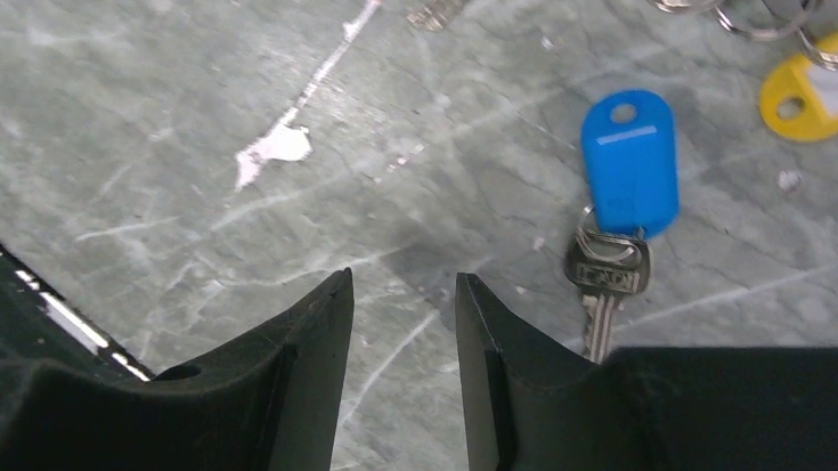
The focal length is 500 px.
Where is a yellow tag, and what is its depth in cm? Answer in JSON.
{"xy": [815, 102], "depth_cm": 12.1}
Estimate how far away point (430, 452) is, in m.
0.194
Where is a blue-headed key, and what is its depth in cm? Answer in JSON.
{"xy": [627, 141], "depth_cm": 12.4}
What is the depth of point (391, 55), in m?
0.143
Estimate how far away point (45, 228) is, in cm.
19.8
